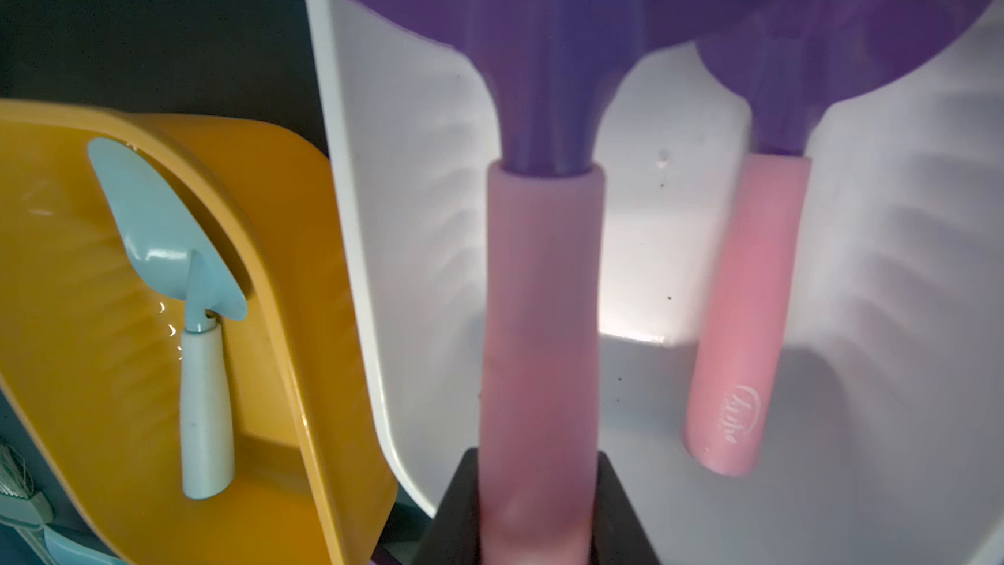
Find the depth of the light blue shovel at pixel 175,258.

Estimated at 19.7 cm.

Distance of the pink handle at pixel 748,304 from the lens?

Depth: 12.4 cm.

I need the length of the pink handle at pixel 748,304.

10.1 cm end to end.

How far is it from the pink handle at pixel 748,304 over to the light blue shovel at pixel 175,258?

25.8 cm

